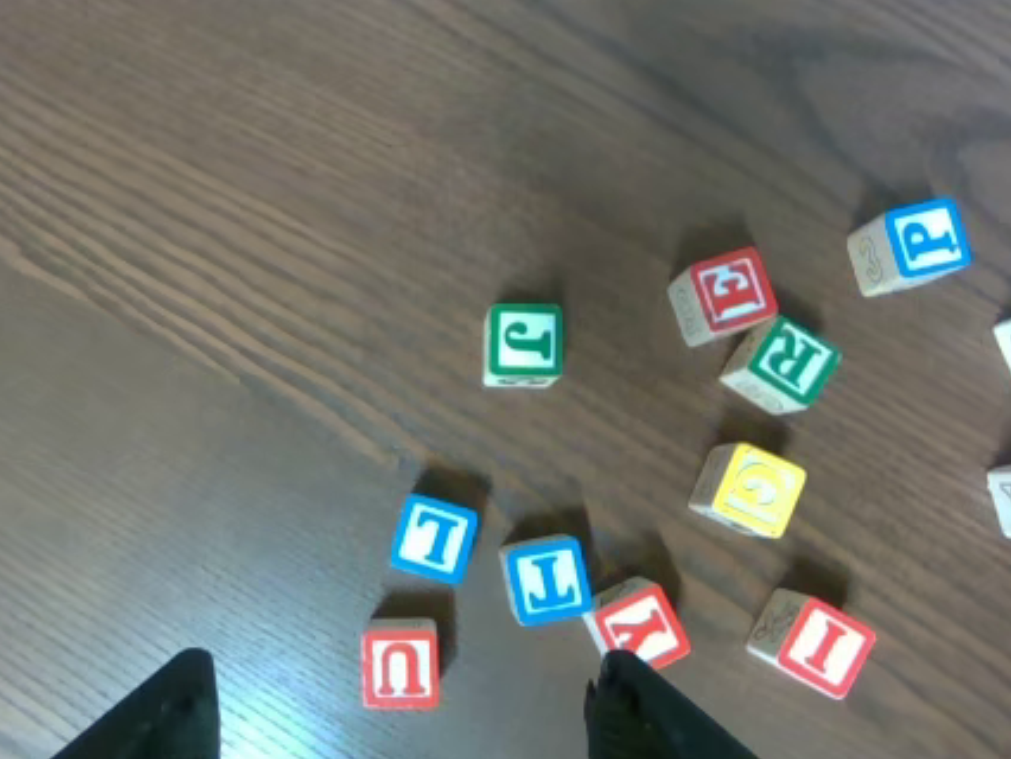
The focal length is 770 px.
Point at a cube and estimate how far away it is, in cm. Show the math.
Pixel: (748, 492)
Endpoints: (732, 528), (764, 452)
Apparent size = sqrt((764 - 732)^2 + (528 - 452)^2) = 82 px
Actual size: about 3.3 cm
Distance = focal length * actual size / apparent size = 770 * 3.3 / 82 = 31.0 cm
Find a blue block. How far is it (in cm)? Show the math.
Pixel: (435, 530)
Endpoints: (397, 529), (470, 550)
Apparent size = sqrt((470 - 397)^2 + (550 - 529)^2) = 76 px
Actual size: about 3.1 cm
Distance = focal length * actual size / apparent size = 770 * 3.1 / 76 = 31.4 cm
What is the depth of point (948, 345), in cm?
34.1
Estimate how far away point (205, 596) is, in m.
0.343
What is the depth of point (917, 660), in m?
0.329
